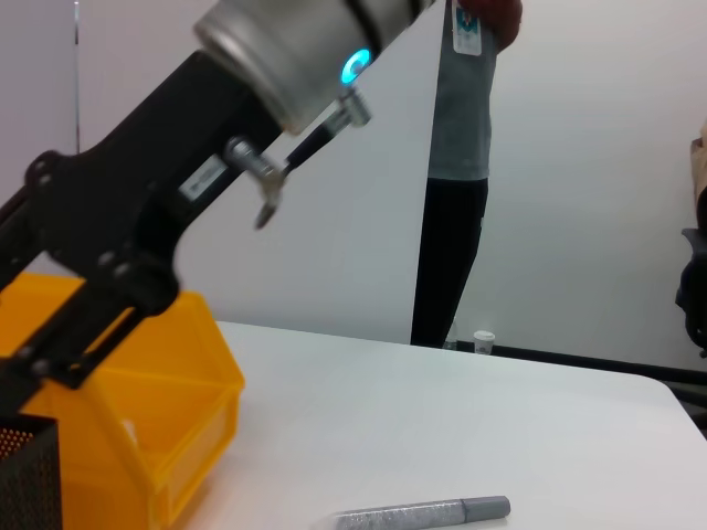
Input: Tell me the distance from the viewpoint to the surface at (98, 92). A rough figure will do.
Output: 30 in
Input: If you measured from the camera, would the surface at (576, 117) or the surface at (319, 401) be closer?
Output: The surface at (319, 401)
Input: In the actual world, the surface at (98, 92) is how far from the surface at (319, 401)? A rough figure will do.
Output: 17 in
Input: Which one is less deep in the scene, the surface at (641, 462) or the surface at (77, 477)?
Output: The surface at (77, 477)
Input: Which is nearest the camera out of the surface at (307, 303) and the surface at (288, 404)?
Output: The surface at (288, 404)
